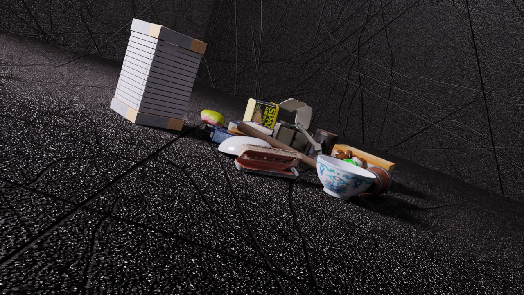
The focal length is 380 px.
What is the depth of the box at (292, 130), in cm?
123.2
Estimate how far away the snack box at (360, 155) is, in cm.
130.6
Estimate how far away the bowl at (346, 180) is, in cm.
90.1
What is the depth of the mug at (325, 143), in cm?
130.1
